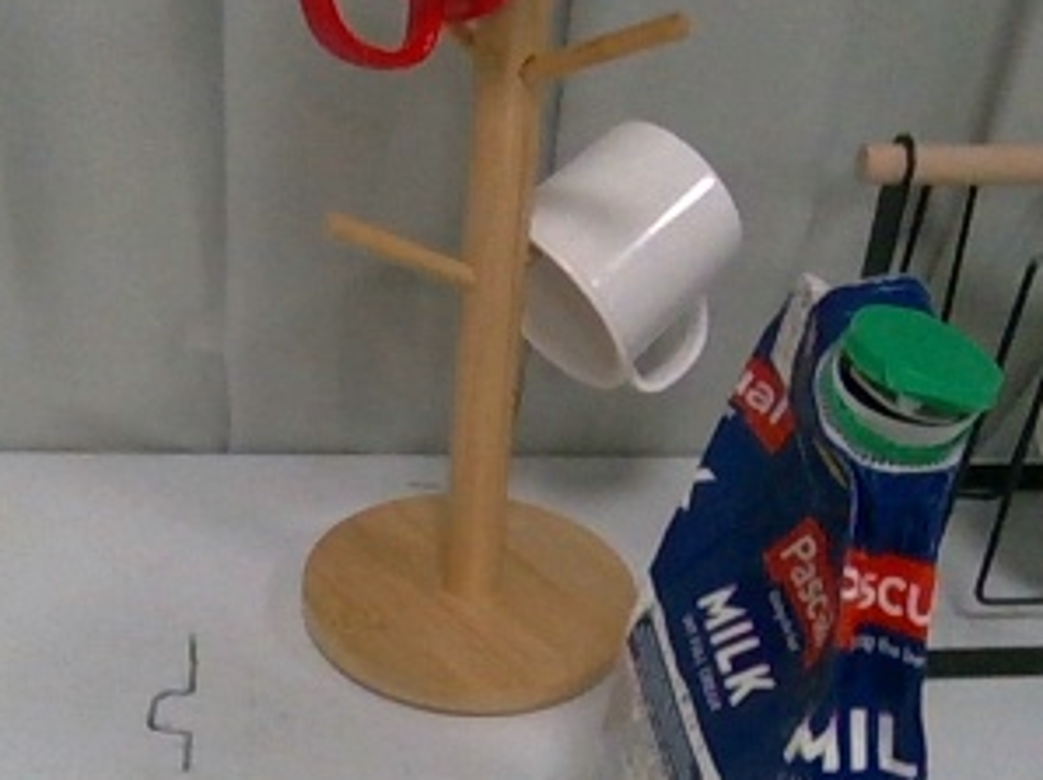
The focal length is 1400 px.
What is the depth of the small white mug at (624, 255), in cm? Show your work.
Real span: about 8.9 cm
Edges: (579, 383), (667, 136)
Apparent span = sqrt((667 - 579)^2 + (383 - 136)^2) = 262 px
Depth = focal length * real span / apparent span = 1400 * 8.9 / 262 = 47.6 cm
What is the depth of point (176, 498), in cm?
60.5
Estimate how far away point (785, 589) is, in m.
0.32
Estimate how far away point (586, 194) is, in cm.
46.7
